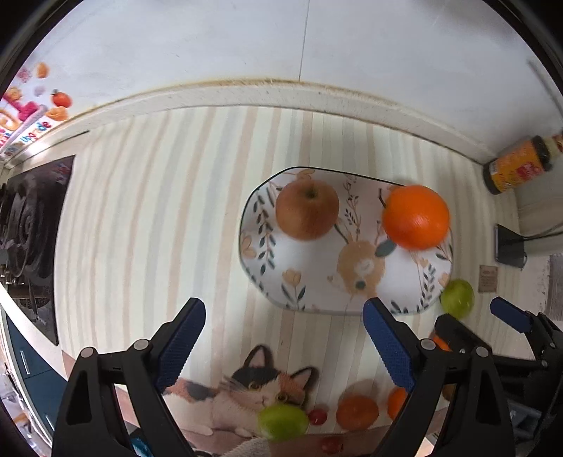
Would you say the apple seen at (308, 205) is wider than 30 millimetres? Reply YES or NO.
YES

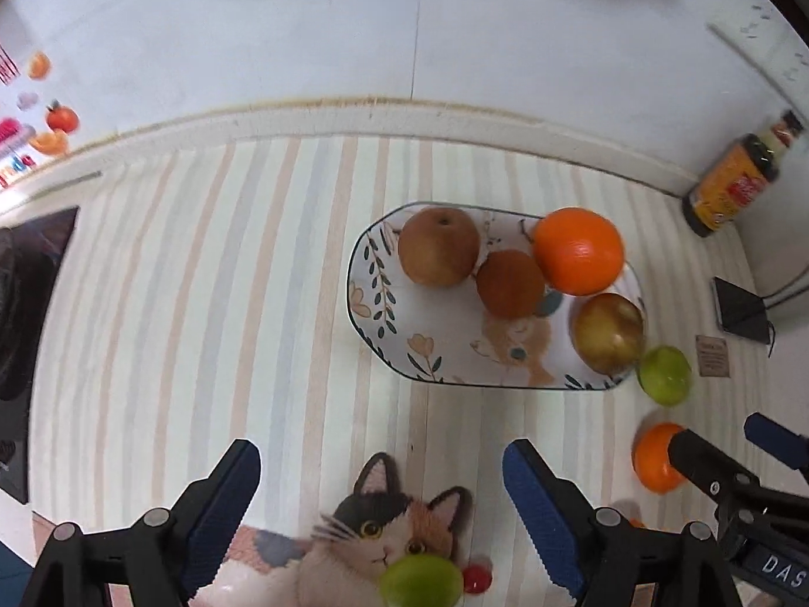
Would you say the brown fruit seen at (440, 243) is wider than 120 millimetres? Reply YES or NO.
NO

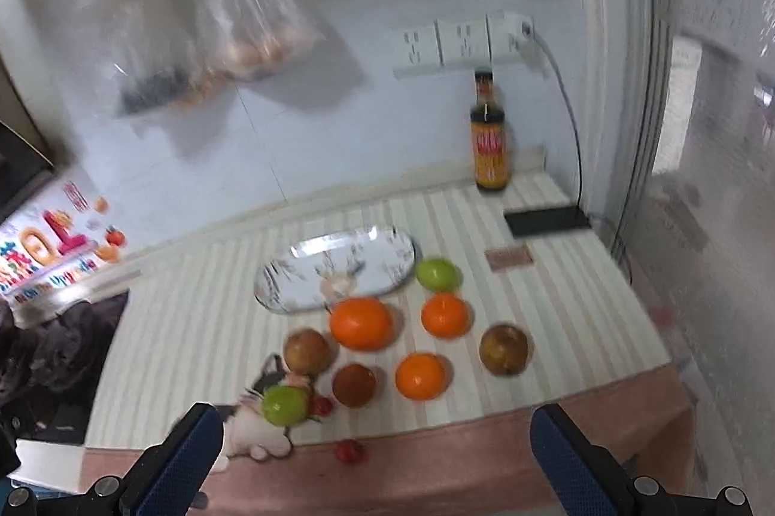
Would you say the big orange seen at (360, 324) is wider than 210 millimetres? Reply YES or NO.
NO

